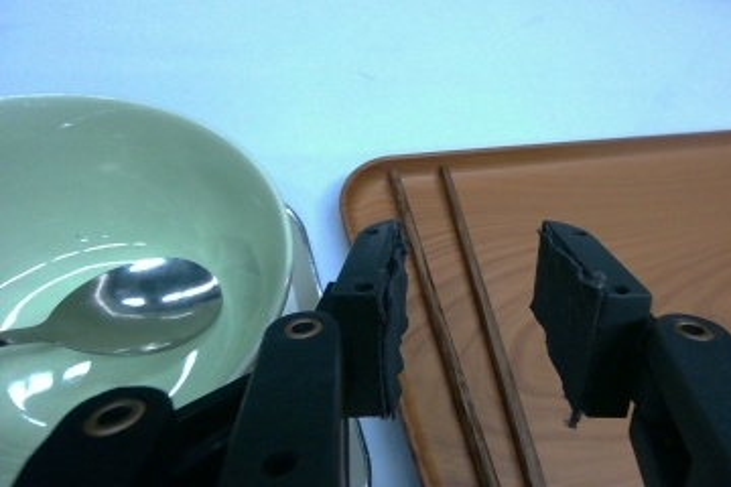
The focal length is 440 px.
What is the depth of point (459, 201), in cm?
23.4
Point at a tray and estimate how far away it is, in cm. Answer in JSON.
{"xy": [719, 207], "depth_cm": 28.8}
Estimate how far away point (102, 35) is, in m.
0.246
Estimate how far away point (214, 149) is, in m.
0.144
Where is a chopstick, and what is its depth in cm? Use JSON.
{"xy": [524, 447], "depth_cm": 16.8}
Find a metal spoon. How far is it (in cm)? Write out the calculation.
Pixel: (145, 307)
Opposite edges: (104, 275), (116, 354)
Size in the image = sqrt((116 - 104)^2 + (354 - 275)^2) = 80 px
Physical size ≈ 2.7 cm
Depth = focal length * physical size / size in the image = 440 * 2.7 / 80 = 14.8 cm
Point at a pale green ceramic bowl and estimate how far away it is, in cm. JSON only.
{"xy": [130, 187], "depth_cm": 15.4}
